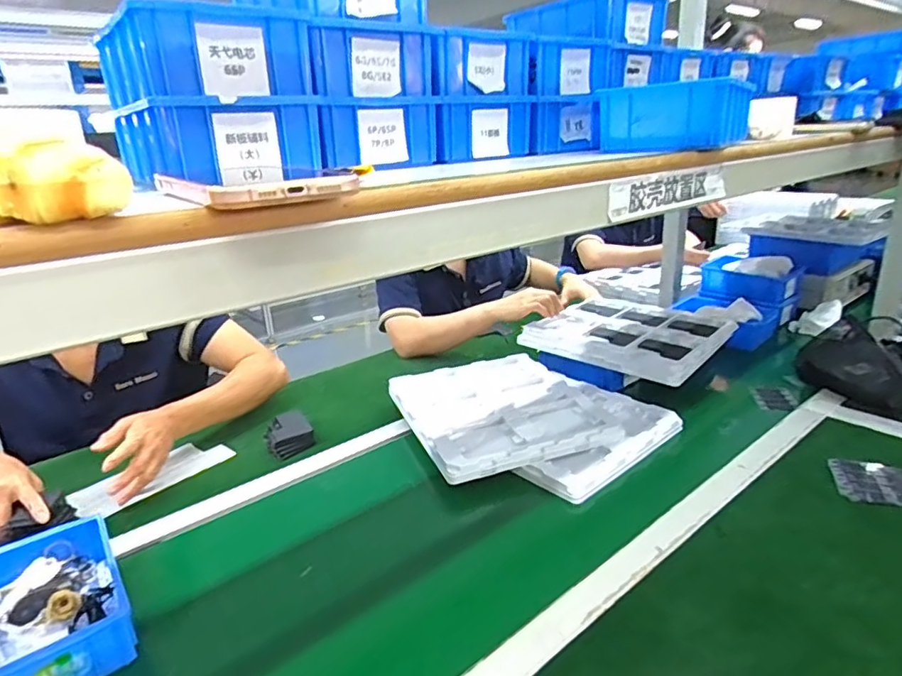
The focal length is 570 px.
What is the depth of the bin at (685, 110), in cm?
60.9
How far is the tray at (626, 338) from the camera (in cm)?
112.6
